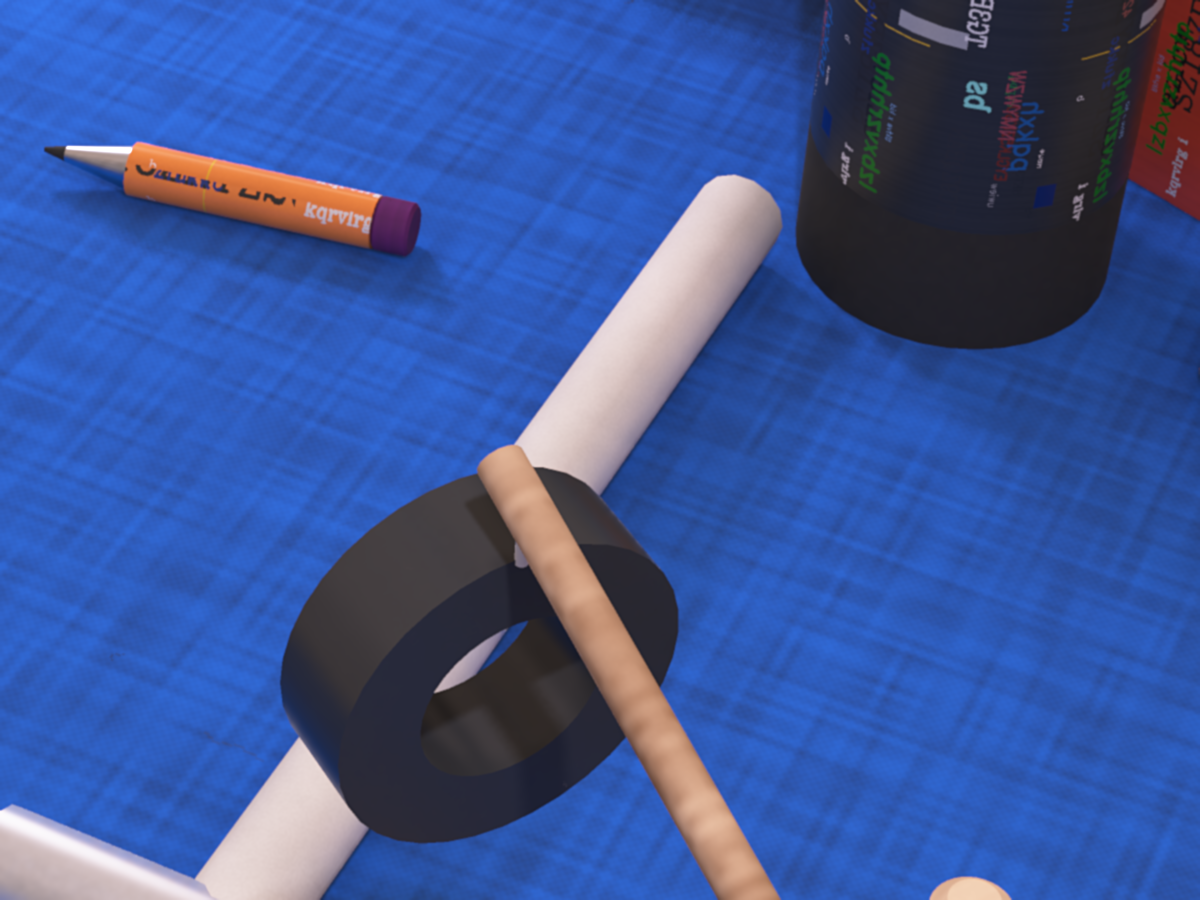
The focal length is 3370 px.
lens-to-marker at (252, 194) distance ... 922 mm
spatial distance the spot at (995, 85) to the marker at (252, 194) ... 208 mm
camera-to-spot at (688, 803) distance ... 462 mm
the spot at (751, 64) depth value ... 1002 mm
the spot at (898, 322) to the spot at (340, 811) dist ... 242 mm
foreground pick, the spot at (671, 464) vs the spot at (340, 811) ... The spot at (340, 811)
the spot at (102, 433) depth estimate ... 866 mm
range to the spot at (898, 322) ... 911 mm
